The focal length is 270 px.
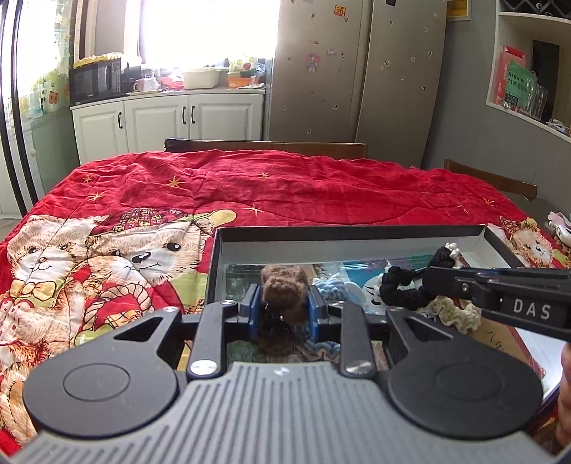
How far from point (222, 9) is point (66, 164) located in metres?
1.642

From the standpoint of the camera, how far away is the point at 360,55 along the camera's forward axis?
1051mm

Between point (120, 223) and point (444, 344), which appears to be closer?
point (444, 344)

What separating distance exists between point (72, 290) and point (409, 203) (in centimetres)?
44.8

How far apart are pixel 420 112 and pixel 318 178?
1.215 meters

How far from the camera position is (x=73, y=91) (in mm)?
1231

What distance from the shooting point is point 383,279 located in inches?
7.72

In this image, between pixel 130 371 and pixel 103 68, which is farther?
pixel 103 68

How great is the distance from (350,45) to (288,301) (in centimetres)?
130.6

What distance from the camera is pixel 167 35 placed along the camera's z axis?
149.7 cm

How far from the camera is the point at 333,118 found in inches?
48.34

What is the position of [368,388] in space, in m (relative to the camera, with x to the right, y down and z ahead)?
(0.020, 0.037, 0.051)

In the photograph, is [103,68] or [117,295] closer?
[117,295]

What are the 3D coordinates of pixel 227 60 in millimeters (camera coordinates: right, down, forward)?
(-393, -1186, 1599)

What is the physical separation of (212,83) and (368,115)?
99.1 cm

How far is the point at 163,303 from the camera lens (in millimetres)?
193

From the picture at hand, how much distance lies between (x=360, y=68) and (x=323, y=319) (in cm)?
133.0

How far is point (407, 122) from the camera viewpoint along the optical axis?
1.257m

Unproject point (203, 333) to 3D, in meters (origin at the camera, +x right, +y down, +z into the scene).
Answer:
(-0.025, 0.034, 0.077)

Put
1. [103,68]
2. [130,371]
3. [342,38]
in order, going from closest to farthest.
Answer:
1. [130,371]
2. [342,38]
3. [103,68]

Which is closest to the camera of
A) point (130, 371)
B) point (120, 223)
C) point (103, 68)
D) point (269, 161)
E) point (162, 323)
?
point (130, 371)

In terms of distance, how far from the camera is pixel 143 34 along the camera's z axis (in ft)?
4.721

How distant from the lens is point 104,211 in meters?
0.288
